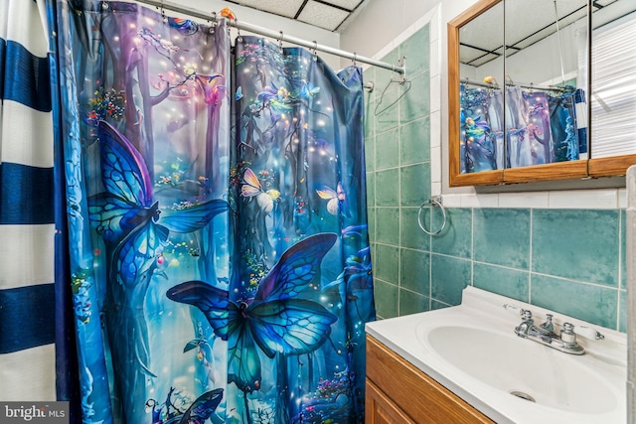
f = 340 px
Q: Across, is the metal towel ring at (433, 204) bigger than 0.2 m?
A: Nope
Q: What's the z-distance of the metal towel ring at (433, 204) from the camera? In metres, please.
A: 1.46 m, roughly.
